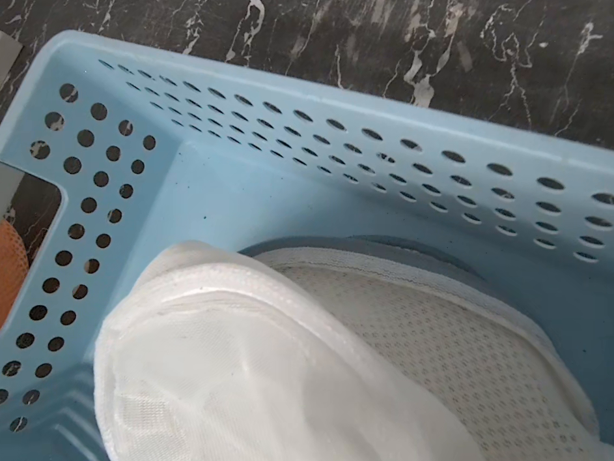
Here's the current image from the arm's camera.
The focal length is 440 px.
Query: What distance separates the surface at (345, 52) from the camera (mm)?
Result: 264
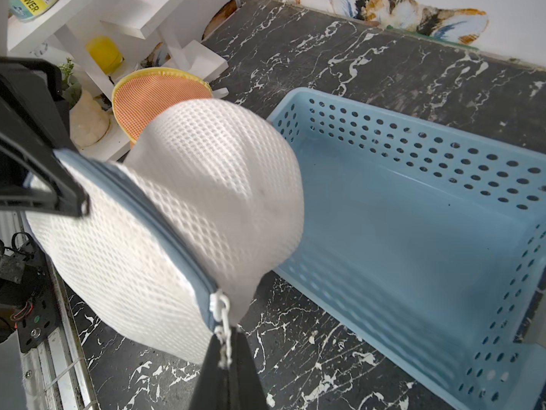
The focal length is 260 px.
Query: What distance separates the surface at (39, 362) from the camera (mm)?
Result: 337
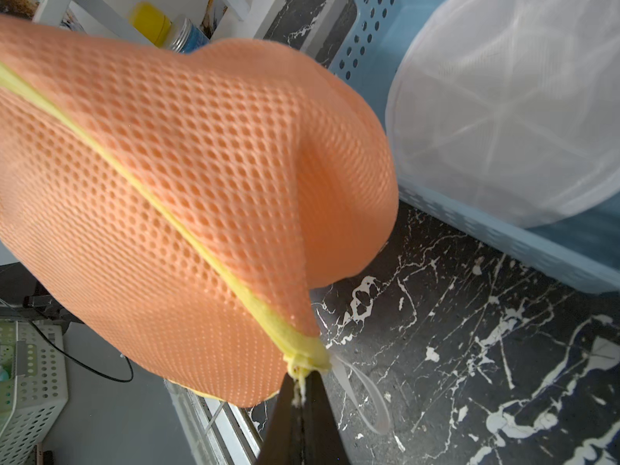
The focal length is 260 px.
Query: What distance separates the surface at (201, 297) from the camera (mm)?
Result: 80
